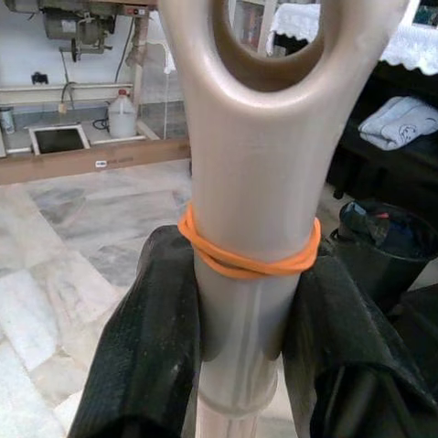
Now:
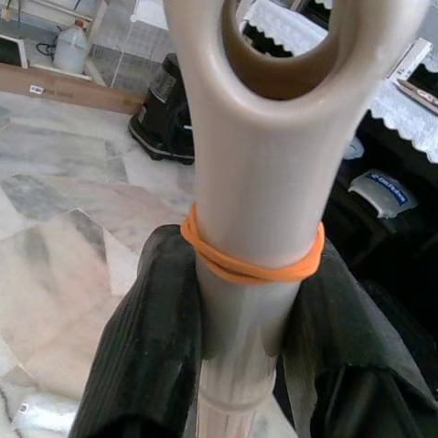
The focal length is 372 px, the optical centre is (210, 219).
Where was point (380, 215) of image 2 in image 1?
out of view
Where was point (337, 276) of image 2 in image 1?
on the gripper
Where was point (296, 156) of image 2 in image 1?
moved
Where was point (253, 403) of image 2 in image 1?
on the gripper
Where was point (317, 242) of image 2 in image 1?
on the gripper
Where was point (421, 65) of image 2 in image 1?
out of view
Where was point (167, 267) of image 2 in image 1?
on the gripper
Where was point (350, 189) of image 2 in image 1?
out of view
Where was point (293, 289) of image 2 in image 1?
on the gripper
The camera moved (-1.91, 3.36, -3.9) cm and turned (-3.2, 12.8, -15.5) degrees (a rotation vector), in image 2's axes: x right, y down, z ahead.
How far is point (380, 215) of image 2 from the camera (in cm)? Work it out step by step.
Match in image 1: out of view, so can't triangulate
Estimated depth ≈ 112.1 cm
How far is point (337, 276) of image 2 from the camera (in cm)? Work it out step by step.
Match in image 1: it moves with the camera, so can't triangulate
Estimated depth ≈ 7.6 cm
